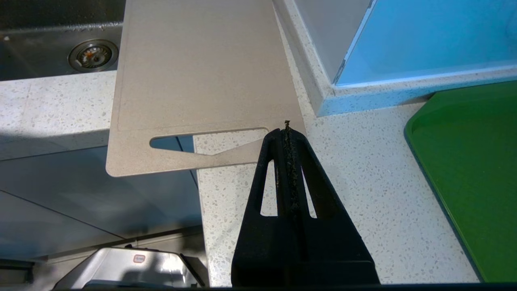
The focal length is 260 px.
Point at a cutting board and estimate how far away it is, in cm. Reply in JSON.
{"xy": [202, 69], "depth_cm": 35.7}
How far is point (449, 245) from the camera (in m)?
0.271
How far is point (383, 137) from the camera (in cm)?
33.3
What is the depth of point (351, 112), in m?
0.347
